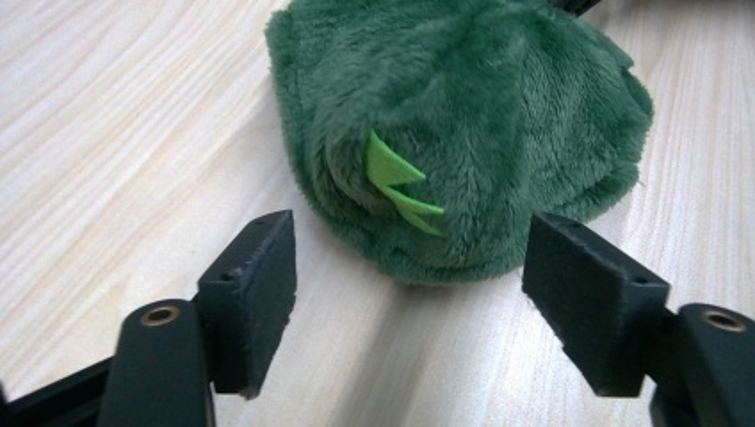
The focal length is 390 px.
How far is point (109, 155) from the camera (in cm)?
18.9
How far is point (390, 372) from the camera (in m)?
0.146
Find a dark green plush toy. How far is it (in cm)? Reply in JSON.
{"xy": [465, 104], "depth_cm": 11.2}
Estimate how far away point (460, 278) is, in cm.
13.5
